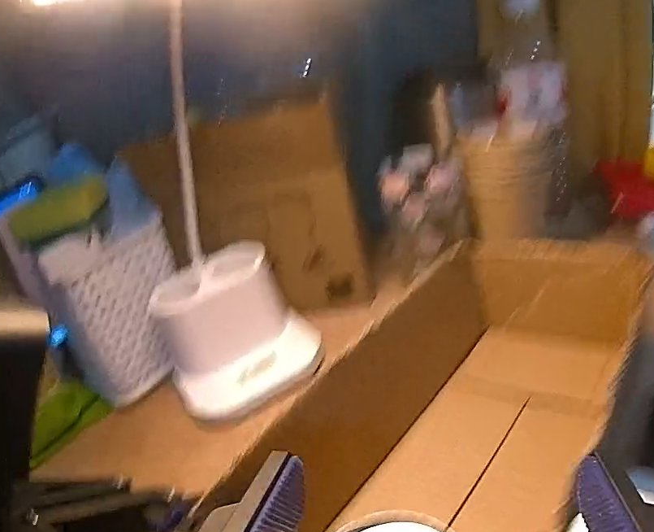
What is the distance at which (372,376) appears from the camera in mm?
262

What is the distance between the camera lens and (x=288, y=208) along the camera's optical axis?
379mm

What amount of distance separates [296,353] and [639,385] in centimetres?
23.4

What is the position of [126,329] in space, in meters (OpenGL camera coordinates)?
(-0.155, -0.043, -0.359)

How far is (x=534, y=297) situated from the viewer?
293mm

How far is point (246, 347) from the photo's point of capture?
367mm

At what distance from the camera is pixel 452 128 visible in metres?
0.407

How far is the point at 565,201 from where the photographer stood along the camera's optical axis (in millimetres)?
438

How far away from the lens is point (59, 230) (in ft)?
1.020

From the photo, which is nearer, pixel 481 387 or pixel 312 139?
pixel 481 387

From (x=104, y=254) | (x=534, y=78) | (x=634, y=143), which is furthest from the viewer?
(x=634, y=143)

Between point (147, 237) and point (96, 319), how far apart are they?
0.071 metres

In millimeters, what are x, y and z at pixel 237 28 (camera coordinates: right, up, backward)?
(-88, 209, -406)

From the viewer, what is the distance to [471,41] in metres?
0.423

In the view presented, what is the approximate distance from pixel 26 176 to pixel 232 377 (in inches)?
13.16

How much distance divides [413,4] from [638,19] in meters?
0.218

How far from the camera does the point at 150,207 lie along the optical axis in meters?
0.382

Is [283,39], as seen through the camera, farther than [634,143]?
No

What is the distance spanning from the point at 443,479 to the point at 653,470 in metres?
0.109

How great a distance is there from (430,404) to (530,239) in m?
0.169

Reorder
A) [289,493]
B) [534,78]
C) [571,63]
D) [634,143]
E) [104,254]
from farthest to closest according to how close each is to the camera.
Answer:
[634,143] > [571,63] > [534,78] > [104,254] > [289,493]

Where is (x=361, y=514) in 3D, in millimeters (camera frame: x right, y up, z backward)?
(13, -126, -234)

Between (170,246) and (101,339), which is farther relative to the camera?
(170,246)
